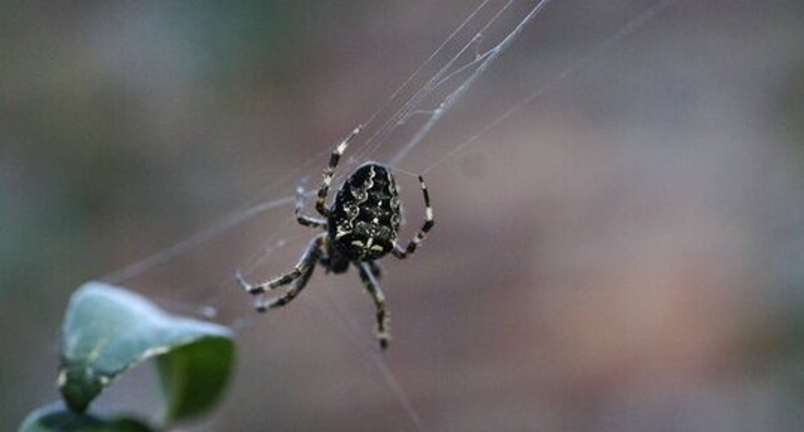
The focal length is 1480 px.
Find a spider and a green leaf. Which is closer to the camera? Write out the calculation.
Spider: at (350, 233), depth ≈ 20.0 cm
Green leaf: at (138, 340), depth ≈ 16.2 cm
Compare the depths: 16.2 < 20.0
Closer: green leaf
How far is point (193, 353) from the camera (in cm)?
17.2
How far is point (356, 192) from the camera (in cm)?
19.6
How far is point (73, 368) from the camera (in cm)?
15.9
